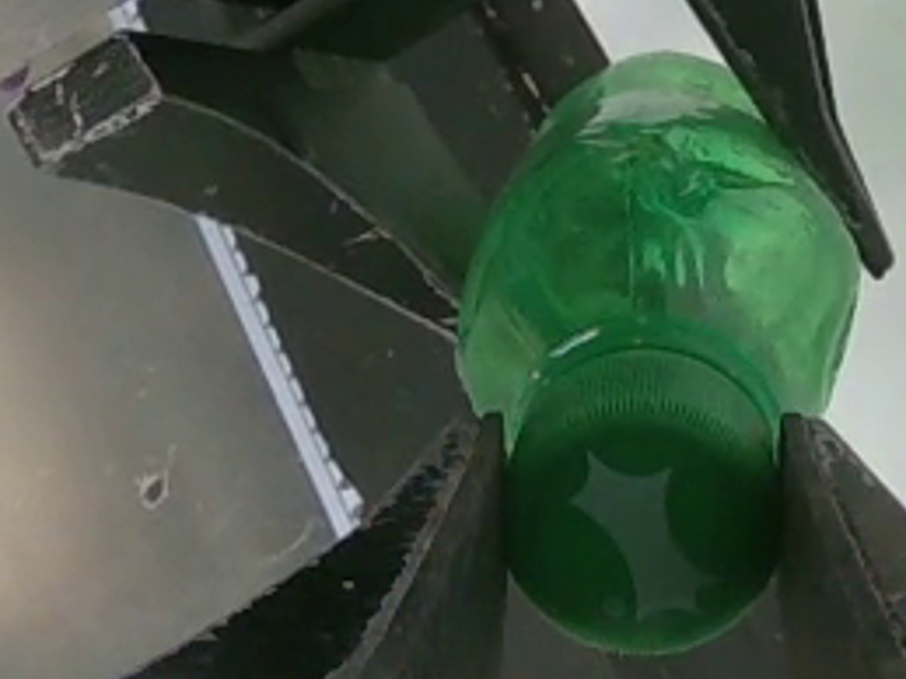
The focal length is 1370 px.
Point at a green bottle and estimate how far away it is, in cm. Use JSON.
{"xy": [659, 288], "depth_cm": 17.5}
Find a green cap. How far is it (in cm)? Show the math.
Pixel: (645, 467)
Opposite edges: (641, 348), (641, 652)
Apparent size = 652 - 348 = 304 px
True size: about 3.0 cm
Depth = focal length * true size / apparent size = 1370 * 3.0 / 304 = 13.5 cm
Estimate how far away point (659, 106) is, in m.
0.210
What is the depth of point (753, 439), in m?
0.133
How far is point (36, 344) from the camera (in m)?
0.524
